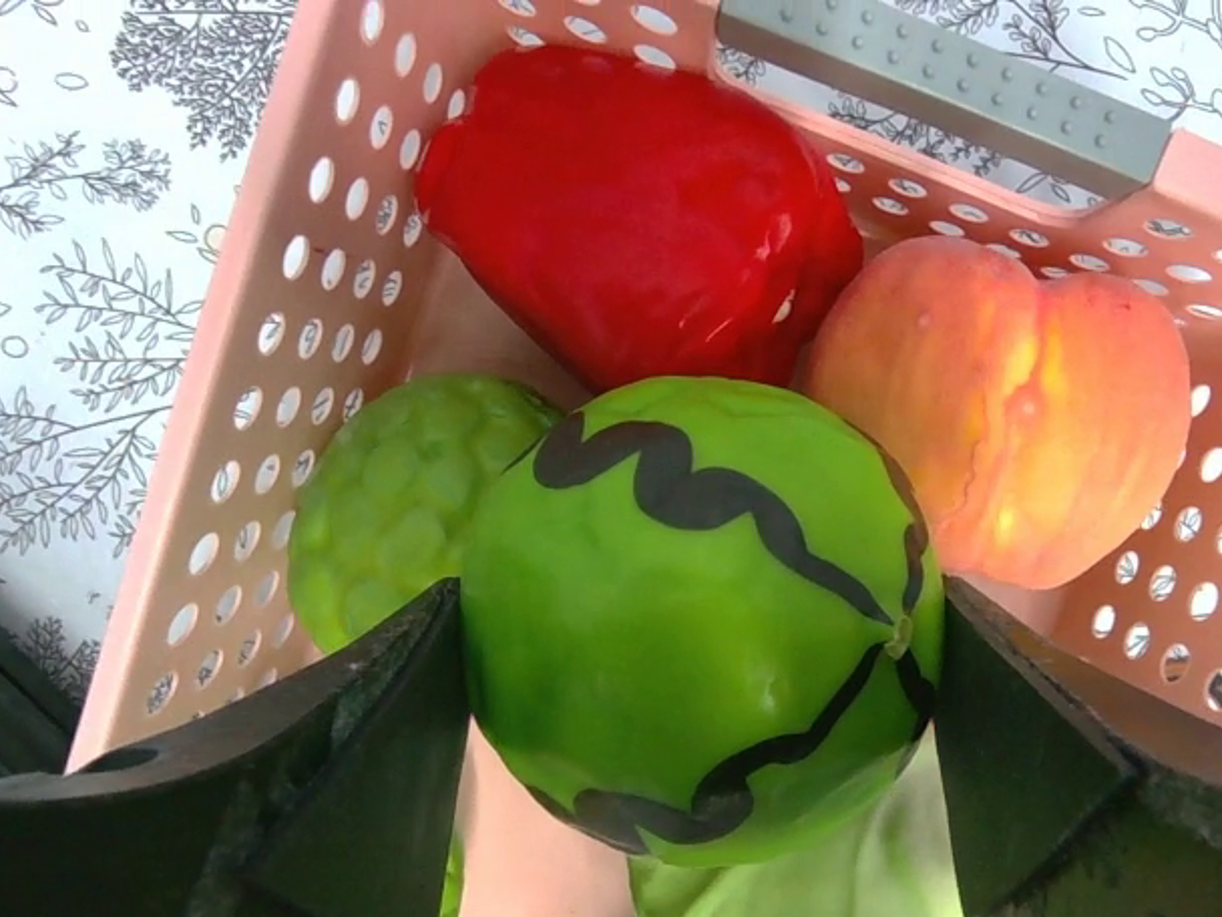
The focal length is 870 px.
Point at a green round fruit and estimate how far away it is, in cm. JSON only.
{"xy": [692, 543], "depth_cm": 10.5}
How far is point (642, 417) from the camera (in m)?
0.12
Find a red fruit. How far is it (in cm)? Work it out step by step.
Position in the image: (642, 202)
Opposite edges: (469, 95), (807, 341)
Size in the image = sqrt((807 - 469)^2 + (341 - 95)^2) = 418 px
Real size ≈ 8.2 cm
Depth = focal length * real size / size in the image = 870 * 8.2 / 418 = 17.1 cm
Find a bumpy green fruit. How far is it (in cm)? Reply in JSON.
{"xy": [380, 503], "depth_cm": 16.2}
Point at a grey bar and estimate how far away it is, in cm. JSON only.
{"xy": [943, 81], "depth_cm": 14.5}
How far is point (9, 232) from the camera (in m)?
0.22
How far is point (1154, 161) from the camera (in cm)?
14.8
